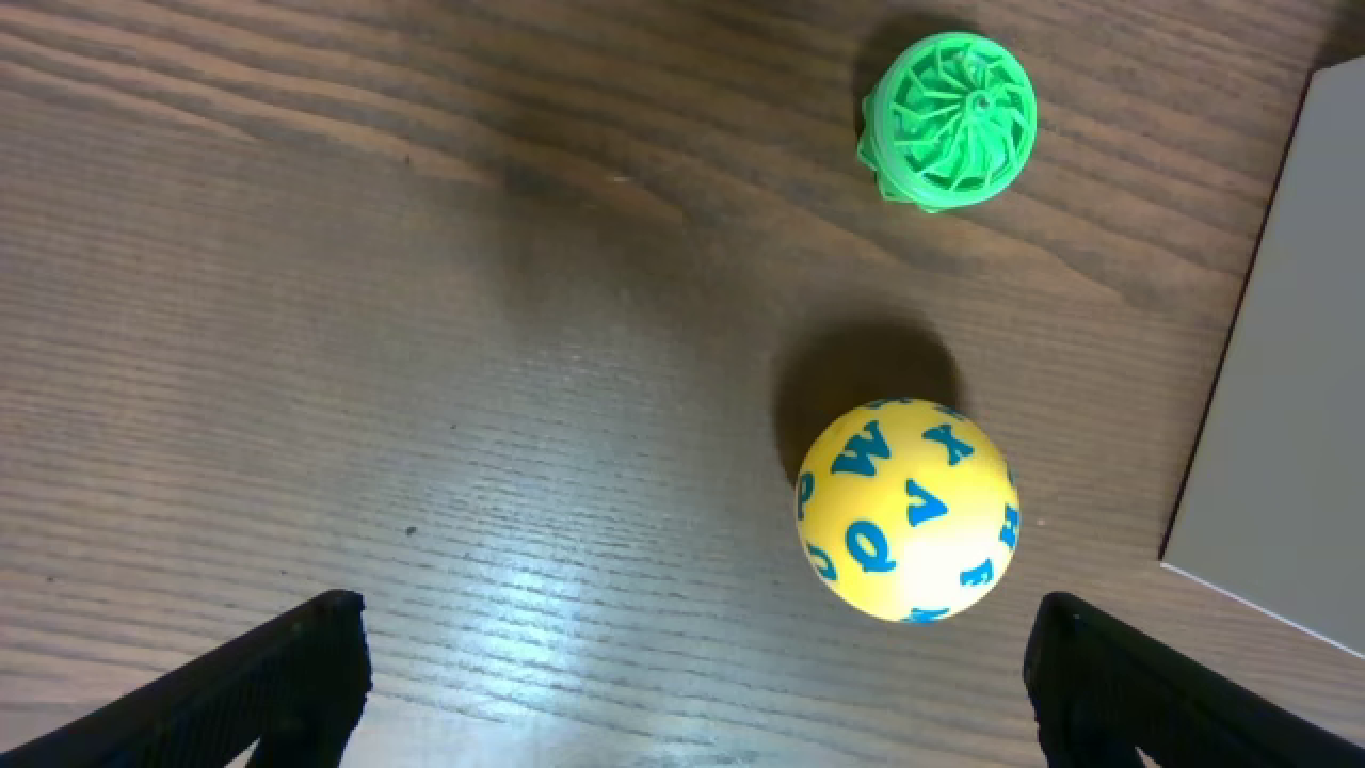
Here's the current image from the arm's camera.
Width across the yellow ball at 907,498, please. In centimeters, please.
6.1
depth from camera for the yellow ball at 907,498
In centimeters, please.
18.2
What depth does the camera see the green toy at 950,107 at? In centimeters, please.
20.5
